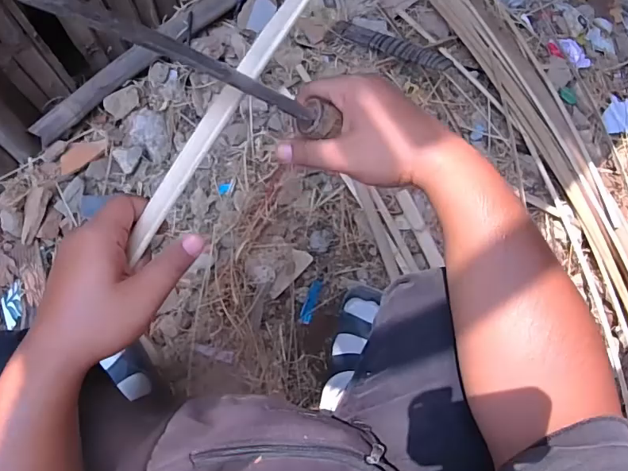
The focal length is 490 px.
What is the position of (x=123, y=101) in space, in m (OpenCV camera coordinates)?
(-0.301, -0.224, 0.731)

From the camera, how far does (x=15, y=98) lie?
63.0 cm

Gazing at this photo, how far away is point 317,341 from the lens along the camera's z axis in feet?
2.530

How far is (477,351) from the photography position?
321 millimetres

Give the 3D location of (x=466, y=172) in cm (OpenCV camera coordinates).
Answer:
(10.5, -4.3, 32.4)

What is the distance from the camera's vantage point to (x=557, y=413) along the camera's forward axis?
0.943ft

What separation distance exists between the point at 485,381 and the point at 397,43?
660 mm

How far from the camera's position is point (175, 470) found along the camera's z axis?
294 millimetres

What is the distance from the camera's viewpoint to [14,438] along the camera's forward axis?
24.5 centimetres

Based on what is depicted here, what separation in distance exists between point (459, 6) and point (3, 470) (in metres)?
1.026

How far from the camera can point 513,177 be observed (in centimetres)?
82.6

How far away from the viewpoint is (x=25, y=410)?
0.251 meters

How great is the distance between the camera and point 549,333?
291 mm

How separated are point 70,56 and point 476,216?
2.360 ft

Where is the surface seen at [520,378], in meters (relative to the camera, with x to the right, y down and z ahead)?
(0.141, 0.091, 0.296)
